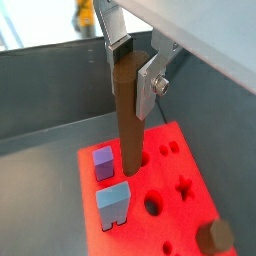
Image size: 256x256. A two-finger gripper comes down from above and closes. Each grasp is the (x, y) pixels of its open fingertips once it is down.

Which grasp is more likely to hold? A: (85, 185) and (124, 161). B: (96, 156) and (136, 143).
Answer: A

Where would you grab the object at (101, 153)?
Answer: [[81, 167], [124, 157]]

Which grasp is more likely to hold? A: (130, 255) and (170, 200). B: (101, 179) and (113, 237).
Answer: B

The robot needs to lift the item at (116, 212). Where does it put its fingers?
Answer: [[83, 217], [140, 192]]

